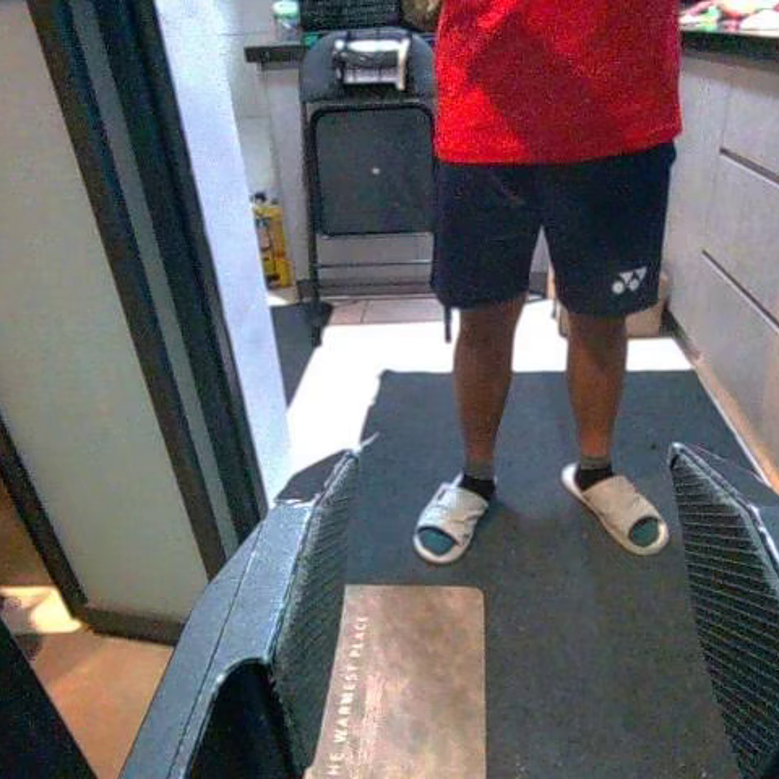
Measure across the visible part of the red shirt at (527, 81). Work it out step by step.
Physical size ~ 32.8 cm
Edges: (438, 81), (677, 81)
Apparent size = 677 - 438 = 239 px
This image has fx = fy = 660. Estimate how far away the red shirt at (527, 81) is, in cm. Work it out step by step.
Depth = focal length * physical size / apparent size = 660 * 32.8 / 239 = 90.6 cm
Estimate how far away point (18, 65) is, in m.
0.67
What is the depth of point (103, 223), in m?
0.73
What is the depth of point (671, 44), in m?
0.88
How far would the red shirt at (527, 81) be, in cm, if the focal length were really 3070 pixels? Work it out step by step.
Depth = focal length * physical size / apparent size = 3070 * 32.8 / 239 = 421.3 cm
